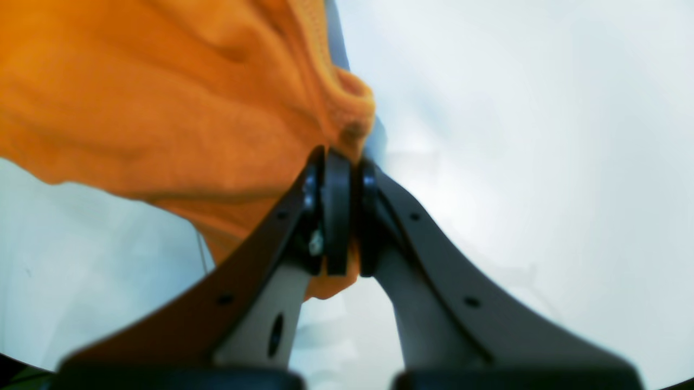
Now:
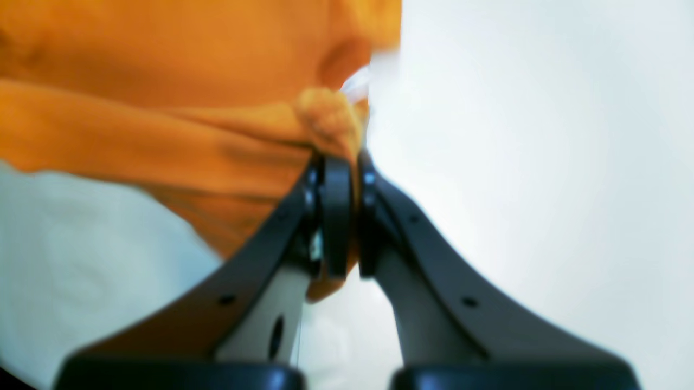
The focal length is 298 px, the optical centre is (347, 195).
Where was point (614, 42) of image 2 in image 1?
out of view
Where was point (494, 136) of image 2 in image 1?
out of view
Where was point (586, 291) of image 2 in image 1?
[617, 155]
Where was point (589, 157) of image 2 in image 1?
out of view
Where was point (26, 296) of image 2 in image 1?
out of view
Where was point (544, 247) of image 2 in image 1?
[554, 92]
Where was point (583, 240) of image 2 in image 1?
[618, 72]
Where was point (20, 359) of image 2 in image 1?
out of view
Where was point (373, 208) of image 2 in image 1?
on the gripper
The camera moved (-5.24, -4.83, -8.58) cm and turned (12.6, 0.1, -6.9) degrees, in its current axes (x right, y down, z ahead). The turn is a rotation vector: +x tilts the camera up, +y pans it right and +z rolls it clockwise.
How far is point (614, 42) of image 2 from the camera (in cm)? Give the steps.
Match in image 1: out of view, so can't triangulate
Depth by eye ≈ 22.4 cm
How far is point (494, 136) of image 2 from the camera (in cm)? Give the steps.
Match in image 1: out of view, so can't triangulate
Depth by eye ≈ 23.8 cm
